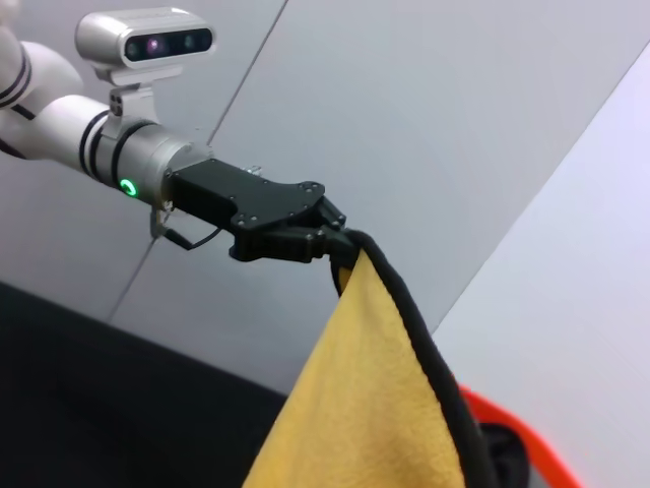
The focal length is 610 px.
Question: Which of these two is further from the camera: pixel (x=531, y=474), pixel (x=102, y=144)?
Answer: pixel (x=531, y=474)

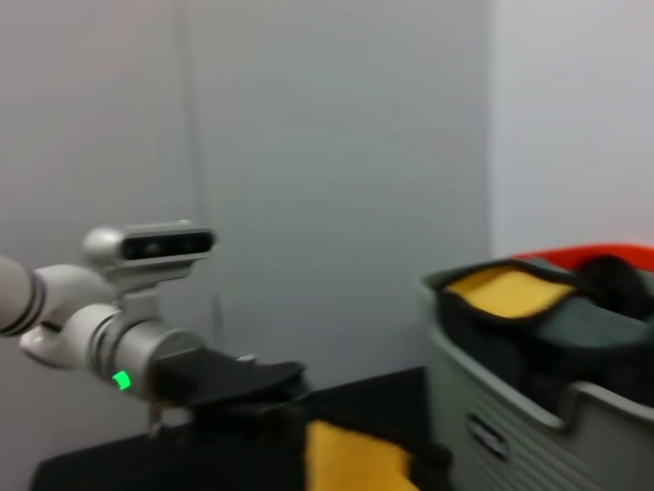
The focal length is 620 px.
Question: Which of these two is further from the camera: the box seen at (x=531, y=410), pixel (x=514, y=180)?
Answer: pixel (x=514, y=180)

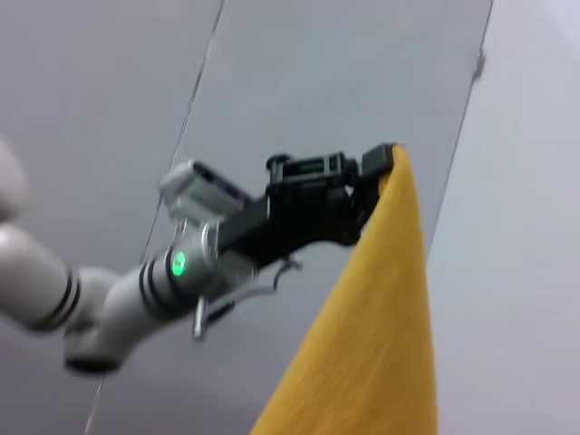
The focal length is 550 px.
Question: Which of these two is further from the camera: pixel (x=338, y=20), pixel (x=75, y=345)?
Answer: pixel (x=338, y=20)

